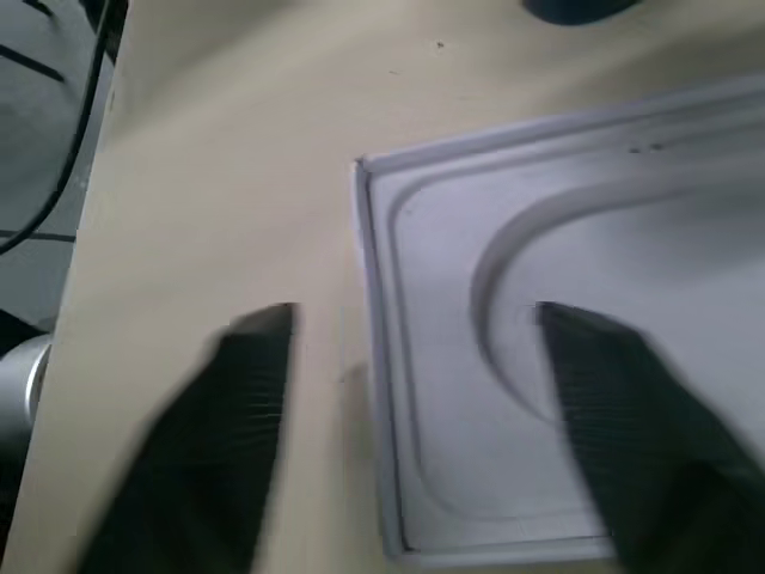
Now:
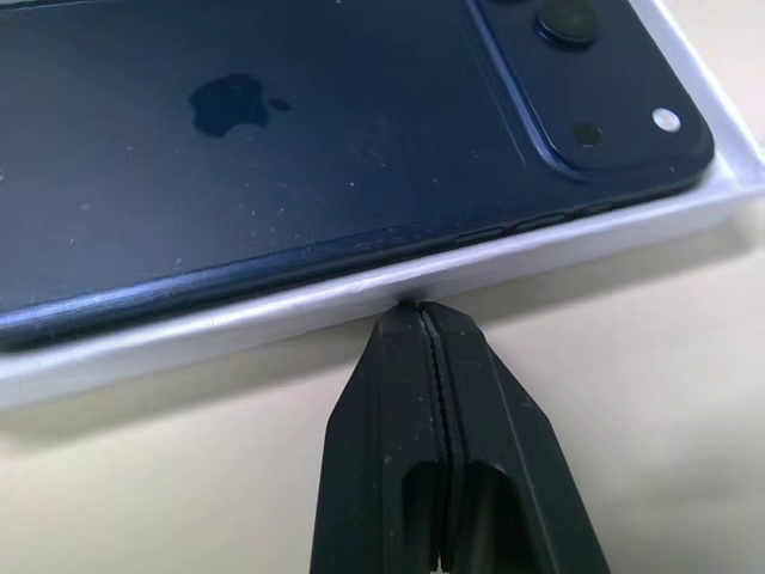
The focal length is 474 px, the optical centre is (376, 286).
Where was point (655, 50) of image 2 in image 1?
out of view
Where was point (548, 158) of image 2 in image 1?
out of view
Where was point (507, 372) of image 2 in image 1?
on the gripper
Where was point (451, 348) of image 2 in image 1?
on the gripper
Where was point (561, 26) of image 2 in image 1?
out of view
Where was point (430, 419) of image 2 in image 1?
on the gripper
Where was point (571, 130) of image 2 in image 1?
out of view
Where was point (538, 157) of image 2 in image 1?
out of view
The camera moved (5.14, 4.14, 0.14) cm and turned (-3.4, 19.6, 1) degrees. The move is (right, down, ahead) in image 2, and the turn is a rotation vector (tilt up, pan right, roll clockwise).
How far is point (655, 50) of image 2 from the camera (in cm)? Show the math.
Same point in image 1: out of view, so can't triangulate
Estimated depth ≈ 11.0 cm
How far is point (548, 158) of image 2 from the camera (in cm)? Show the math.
Same point in image 1: out of view, so can't triangulate
Estimated depth ≈ 9.7 cm
